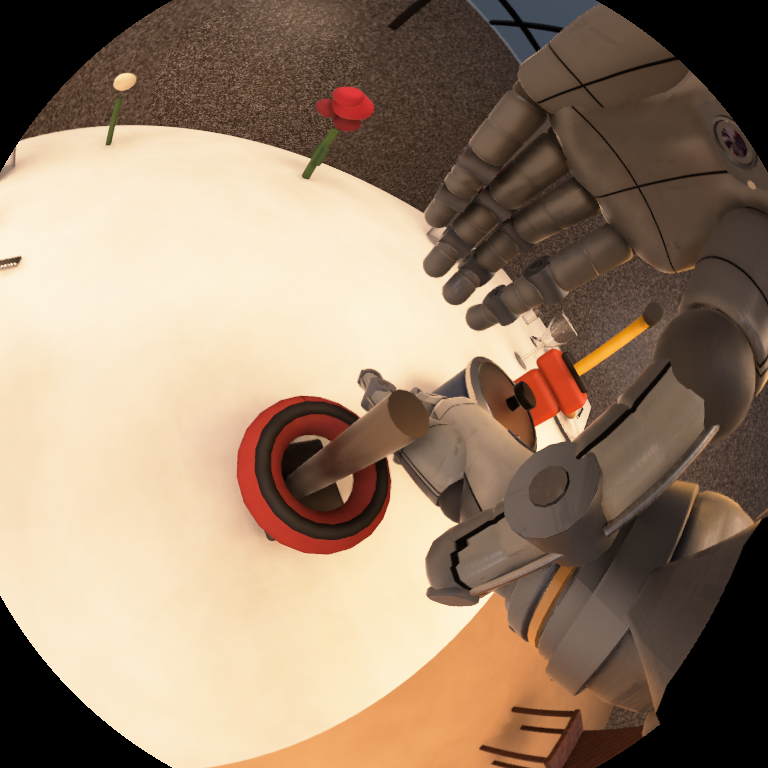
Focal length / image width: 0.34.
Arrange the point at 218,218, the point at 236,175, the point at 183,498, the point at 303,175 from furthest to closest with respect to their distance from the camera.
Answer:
1. the point at 303,175
2. the point at 236,175
3. the point at 218,218
4. the point at 183,498

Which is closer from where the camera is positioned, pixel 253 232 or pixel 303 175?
pixel 253 232

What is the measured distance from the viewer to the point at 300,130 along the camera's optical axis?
2862 millimetres

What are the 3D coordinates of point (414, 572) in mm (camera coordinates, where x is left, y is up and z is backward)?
(-30, -185, -213)

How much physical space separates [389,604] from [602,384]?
569.8 centimetres

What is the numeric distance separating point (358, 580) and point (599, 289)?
235.69 inches

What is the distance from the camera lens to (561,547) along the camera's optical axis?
26 mm

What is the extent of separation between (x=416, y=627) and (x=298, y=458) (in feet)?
0.66

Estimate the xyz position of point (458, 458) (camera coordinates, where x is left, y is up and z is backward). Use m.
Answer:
(-0.028, -0.028, -0.094)

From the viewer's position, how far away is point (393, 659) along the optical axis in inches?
5.72

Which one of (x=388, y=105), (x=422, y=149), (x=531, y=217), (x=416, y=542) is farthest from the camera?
(x=422, y=149)

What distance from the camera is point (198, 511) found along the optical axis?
14.2 cm

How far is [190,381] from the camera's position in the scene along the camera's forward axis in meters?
0.19

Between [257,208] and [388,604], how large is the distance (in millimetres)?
608

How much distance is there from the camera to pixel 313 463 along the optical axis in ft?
0.45

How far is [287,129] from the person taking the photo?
2752 millimetres

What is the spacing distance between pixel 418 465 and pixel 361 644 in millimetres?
194

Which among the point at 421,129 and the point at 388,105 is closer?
the point at 388,105

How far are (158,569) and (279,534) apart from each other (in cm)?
11.2

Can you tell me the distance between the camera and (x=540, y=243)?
457.9 cm

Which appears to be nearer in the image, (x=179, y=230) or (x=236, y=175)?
(x=179, y=230)

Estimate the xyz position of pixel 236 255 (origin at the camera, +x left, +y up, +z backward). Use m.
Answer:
(0.199, 0.174, -0.289)

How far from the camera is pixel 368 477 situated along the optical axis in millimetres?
159
